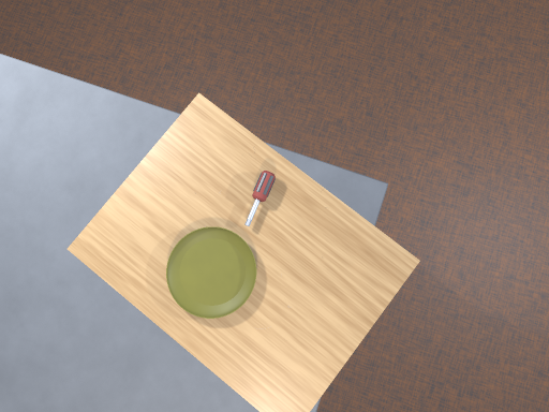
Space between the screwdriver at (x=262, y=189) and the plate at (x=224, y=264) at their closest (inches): 0.7
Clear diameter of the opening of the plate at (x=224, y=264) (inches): 5.2
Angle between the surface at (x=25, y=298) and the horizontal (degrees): 0
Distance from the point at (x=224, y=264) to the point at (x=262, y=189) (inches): 5.0
